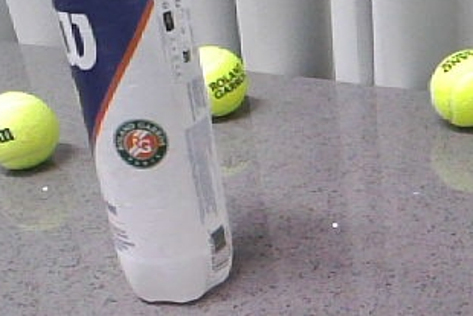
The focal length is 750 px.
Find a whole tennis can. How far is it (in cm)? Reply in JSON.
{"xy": [147, 135], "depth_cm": 41.0}
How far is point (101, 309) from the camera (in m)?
0.483
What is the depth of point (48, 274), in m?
0.525
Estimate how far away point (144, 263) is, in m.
0.456
